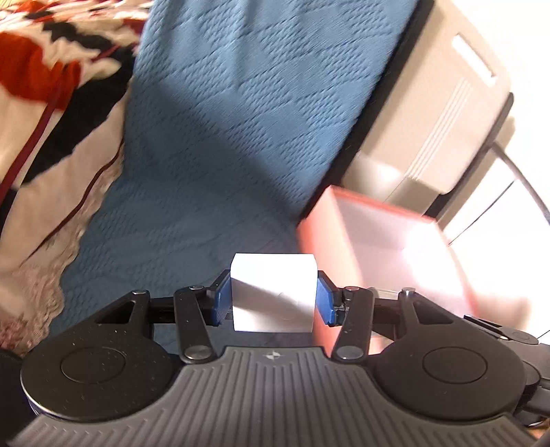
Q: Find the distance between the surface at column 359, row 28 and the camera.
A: Its depth is about 11.1 inches.
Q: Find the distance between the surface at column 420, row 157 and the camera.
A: Its depth is about 17.2 inches.
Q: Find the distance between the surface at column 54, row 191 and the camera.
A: Its depth is about 8.3 inches.
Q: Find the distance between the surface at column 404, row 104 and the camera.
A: Its depth is about 14.2 inches.
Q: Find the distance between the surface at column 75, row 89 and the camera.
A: Its depth is about 9.2 inches.
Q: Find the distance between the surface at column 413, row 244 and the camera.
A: Its depth is about 22.4 inches.
